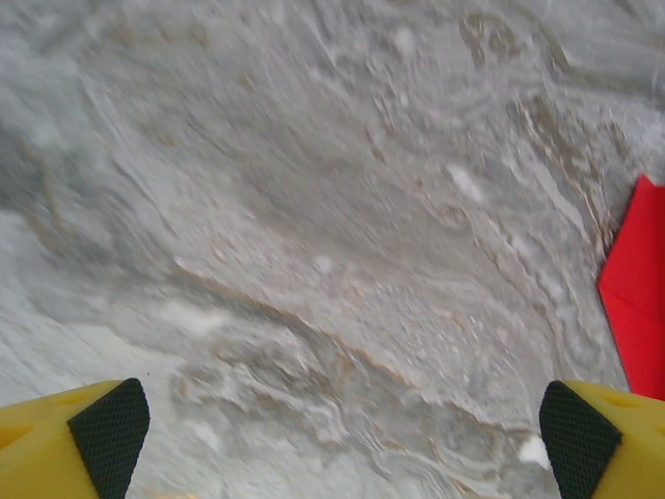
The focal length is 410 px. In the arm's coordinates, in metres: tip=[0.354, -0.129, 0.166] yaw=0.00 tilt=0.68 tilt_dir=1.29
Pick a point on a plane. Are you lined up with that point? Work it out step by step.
Plane: at (636, 292)
Spot straight below the gripper: (287, 362)
Offset right in the picture ≈ 0.248 m
Offset up in the picture ≈ 0.045 m
Picture right, in the arm's axes = (cos(yaw), sin(yaw)) = (cos(0.00), sin(0.00)) = (1.000, 0.000)
Picture up, in the arm's axes = (-sin(yaw), cos(yaw)) = (0.000, 1.000)
Move = offset right × picture right + offset up × picture up = 0.248 × (1.000, 0.000) + 0.045 × (0.000, 1.000) = (0.248, 0.045) m
New position = tip + move = (0.354, -0.129) + (0.248, 0.045) = (0.602, -0.084) m
Length of the move = √(0.248² + 0.045²) = 0.252 m
Lined up (within 0.02 m)? 0.252 ≥ 0.02, so no
